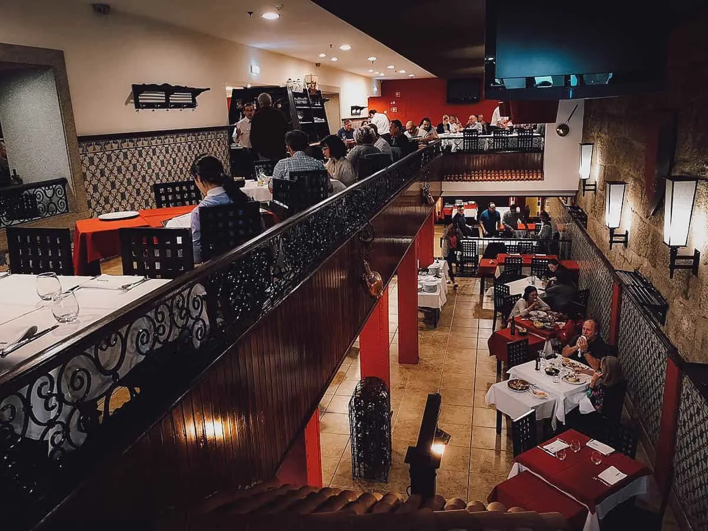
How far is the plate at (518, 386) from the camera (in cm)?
780.1
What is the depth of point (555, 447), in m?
6.094
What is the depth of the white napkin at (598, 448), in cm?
607.4
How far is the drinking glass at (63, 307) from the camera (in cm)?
252.3
